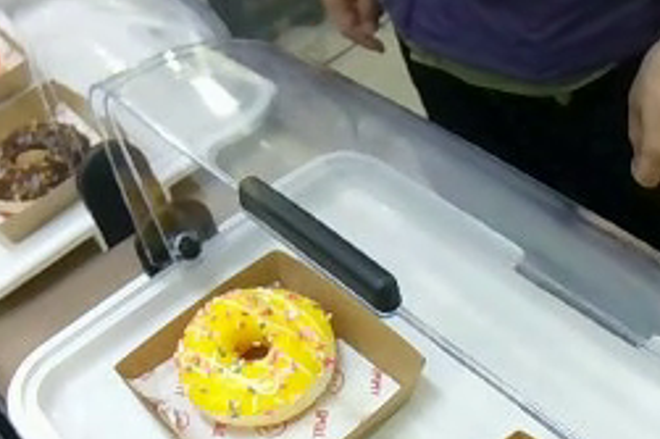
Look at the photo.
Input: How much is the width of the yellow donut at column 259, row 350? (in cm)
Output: 9.3
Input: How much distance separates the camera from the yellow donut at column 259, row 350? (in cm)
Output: 56.3
